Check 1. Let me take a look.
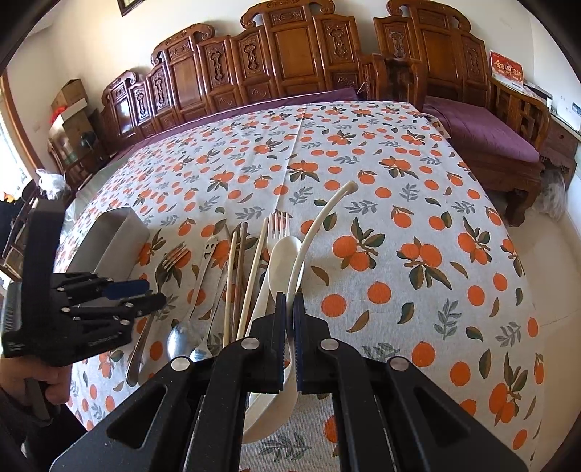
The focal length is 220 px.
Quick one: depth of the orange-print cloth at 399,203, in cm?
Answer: 24
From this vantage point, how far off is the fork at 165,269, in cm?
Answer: 25
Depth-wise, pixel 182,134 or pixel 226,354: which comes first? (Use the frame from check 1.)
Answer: pixel 226,354
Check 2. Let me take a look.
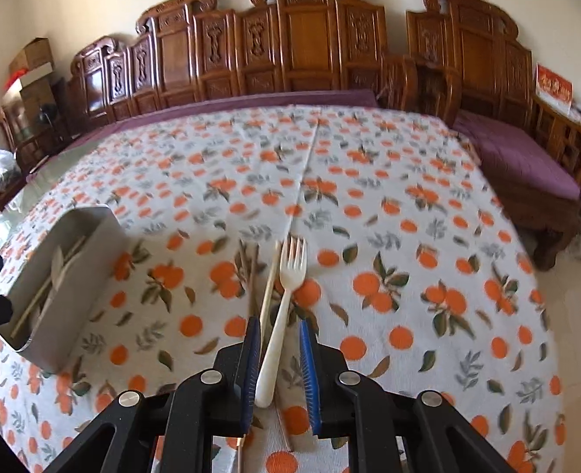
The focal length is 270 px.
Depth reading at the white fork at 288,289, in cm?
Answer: 23
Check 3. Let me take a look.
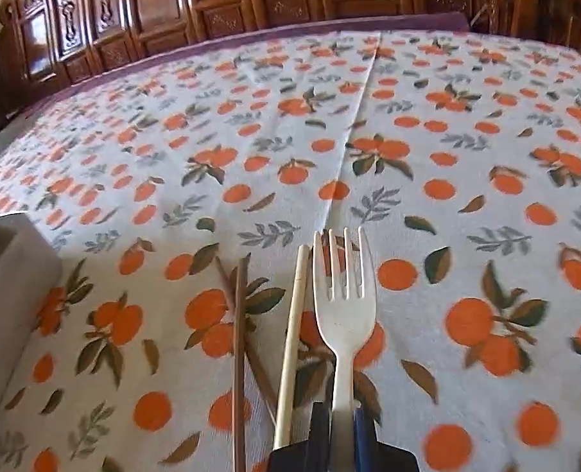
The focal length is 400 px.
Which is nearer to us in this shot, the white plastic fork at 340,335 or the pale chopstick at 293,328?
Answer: white plastic fork
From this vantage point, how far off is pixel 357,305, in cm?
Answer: 16
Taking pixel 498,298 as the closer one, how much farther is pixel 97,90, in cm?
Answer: 50
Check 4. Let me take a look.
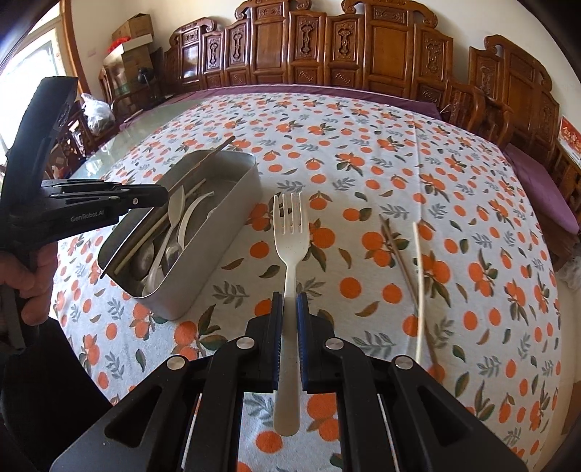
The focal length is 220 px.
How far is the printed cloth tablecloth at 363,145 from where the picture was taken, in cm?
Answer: 35
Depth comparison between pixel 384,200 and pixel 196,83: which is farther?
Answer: pixel 196,83
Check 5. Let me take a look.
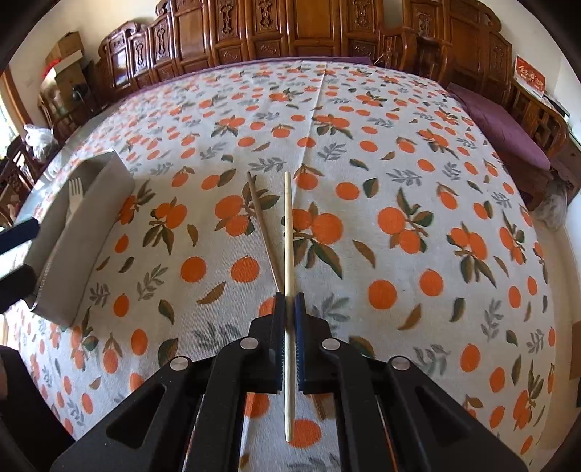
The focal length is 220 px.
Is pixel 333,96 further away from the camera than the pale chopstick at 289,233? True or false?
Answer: true
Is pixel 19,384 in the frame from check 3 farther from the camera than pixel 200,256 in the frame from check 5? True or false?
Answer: true
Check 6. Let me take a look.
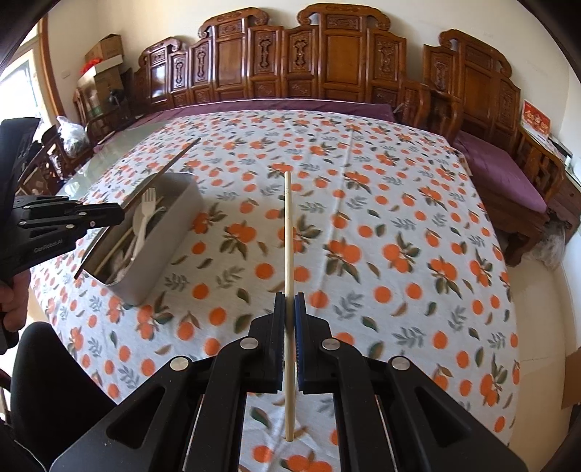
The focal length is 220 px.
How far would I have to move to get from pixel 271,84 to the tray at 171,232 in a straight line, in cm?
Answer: 125
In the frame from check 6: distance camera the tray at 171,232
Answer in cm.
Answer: 27
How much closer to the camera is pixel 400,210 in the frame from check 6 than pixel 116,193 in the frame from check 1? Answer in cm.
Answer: 16
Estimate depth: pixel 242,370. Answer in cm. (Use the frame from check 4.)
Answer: 7
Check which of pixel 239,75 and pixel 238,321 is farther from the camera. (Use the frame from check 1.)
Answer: pixel 239,75
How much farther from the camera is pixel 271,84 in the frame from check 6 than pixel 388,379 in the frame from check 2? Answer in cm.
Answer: 92
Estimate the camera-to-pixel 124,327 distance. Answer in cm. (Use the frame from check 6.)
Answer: 21
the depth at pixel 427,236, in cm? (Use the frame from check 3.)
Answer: 21
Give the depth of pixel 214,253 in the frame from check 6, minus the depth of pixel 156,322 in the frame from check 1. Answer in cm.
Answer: 8
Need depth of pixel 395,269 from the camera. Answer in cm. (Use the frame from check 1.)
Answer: 19
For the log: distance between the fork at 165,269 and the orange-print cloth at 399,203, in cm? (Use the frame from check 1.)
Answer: 29
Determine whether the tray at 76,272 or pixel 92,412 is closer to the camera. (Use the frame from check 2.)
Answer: pixel 92,412
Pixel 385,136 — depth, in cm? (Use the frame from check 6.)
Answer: 48
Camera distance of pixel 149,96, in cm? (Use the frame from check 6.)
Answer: 130
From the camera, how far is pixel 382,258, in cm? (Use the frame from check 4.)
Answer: 22
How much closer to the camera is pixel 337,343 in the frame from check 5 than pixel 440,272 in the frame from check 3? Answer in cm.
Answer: 12
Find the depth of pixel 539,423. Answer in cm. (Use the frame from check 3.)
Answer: 13
